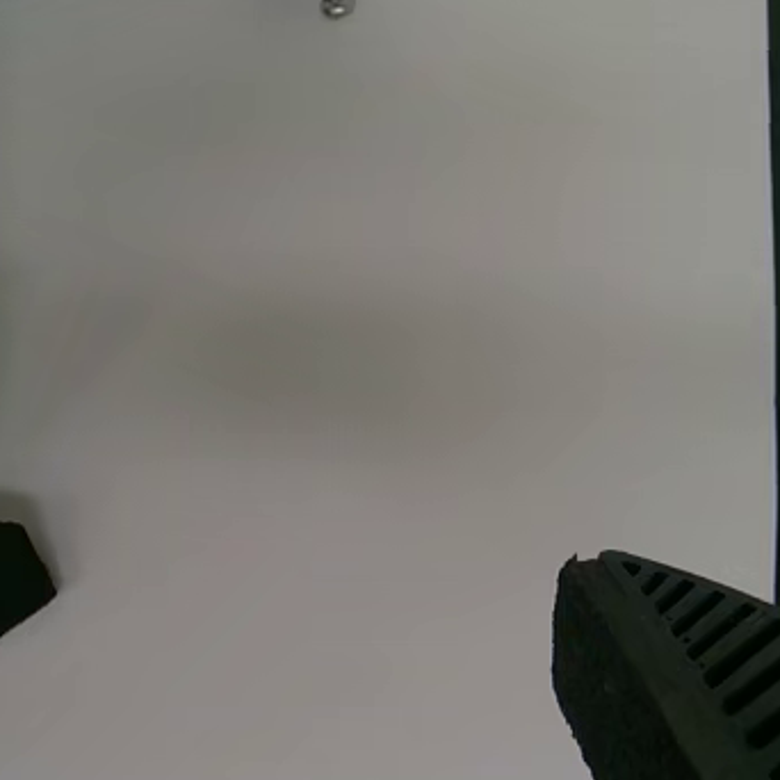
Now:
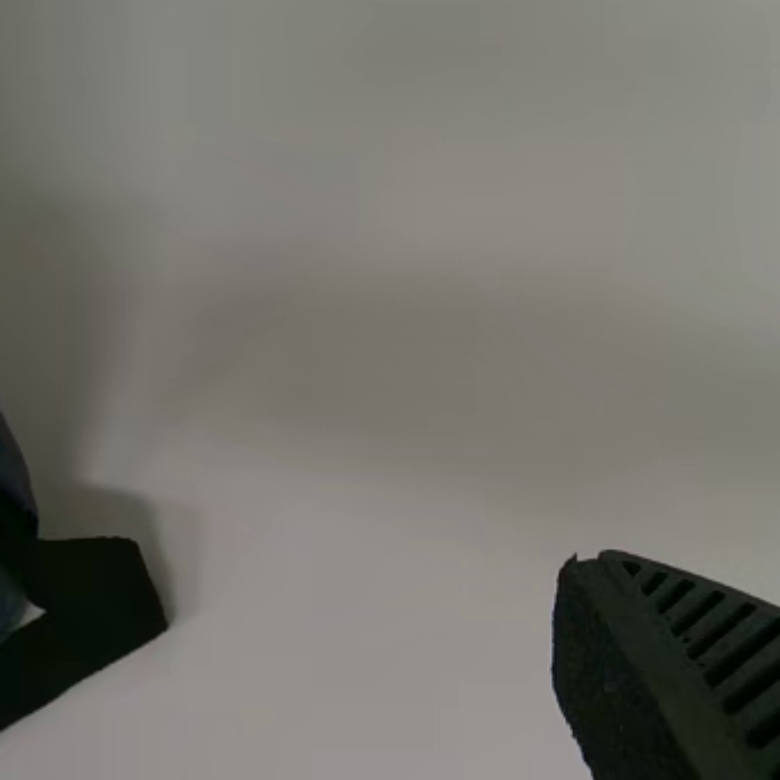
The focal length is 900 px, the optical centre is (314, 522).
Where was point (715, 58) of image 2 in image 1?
[440, 137]
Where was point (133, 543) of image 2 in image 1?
[20, 526]
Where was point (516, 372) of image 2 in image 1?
[314, 372]
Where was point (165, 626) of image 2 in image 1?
[53, 594]
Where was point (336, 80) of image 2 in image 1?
[161, 156]
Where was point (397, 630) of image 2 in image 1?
[239, 573]
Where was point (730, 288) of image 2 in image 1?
[462, 302]
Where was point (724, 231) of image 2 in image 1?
[455, 261]
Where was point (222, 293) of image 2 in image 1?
[81, 325]
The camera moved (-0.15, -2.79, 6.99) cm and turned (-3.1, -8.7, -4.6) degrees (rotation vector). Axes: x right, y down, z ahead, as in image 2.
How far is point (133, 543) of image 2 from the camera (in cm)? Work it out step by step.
Match in image 1: (20, 526)
Lens distortion: small
With the camera's turn undone = (20, 526) rotated by (3.1, 8.7, 4.6) degrees = (167, 461)
Disparity in y = 461 - 543 = -82 px
Pixels from centre = 461 - 522 = -61 px
Depth = (focal length × move down - pixels from centre × move ahead) / disparity = (900 × (-2.79) - (-61) × 6.99) / (-82) = (-2511 - (-426.39)) / (-82) = -2084.61 / (-82) = 25.4 cm
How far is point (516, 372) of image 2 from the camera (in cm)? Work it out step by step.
Match in image 1: (314, 372)
Lens distortion: small
With the camera's turn undone = (314, 372) rotated by (3.1, 8.7, 4.6) degrees = (467, 325)
Disparity in x = 467 - 516 = -49 px
Pixels from centre = 467 - 314 = 153 px
Depth = (focal length × move right - pixels from centre × move ahead) / disparity = (900 × (-0.15) - 153 × 6.99) / (-49) = (-135 - 1069.47) / (-49) = -1204.47 / (-49) = 24.6 cm
